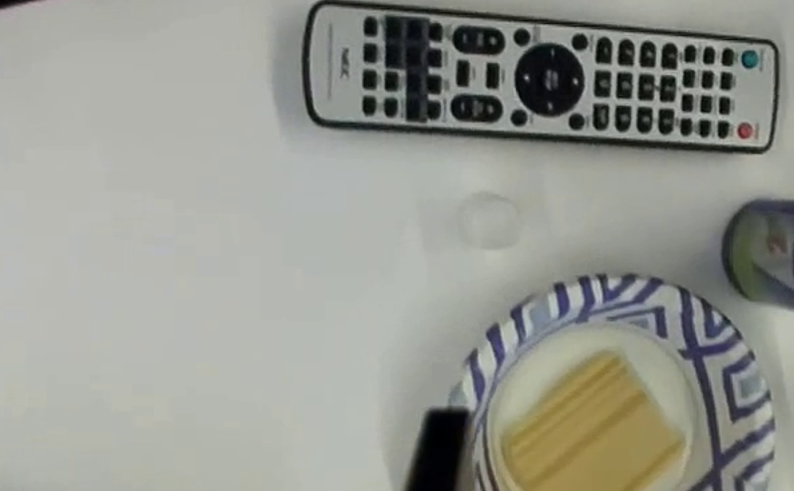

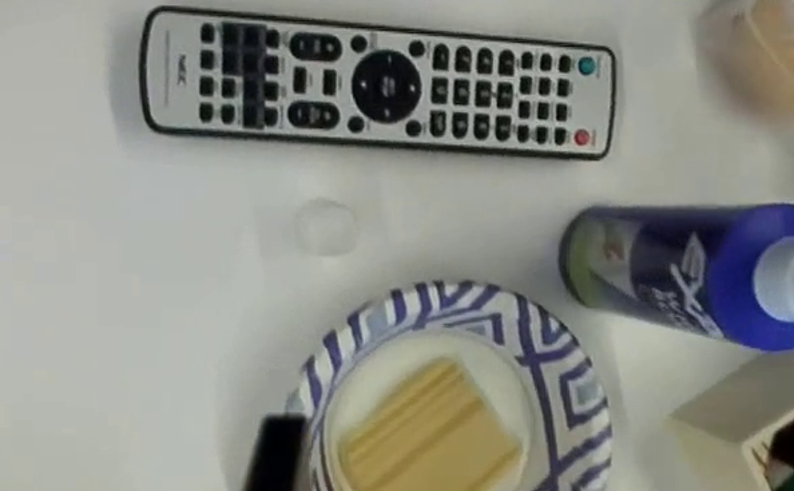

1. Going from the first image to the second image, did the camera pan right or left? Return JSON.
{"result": "right"}
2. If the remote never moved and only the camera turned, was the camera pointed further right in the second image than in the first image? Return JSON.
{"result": "yes"}
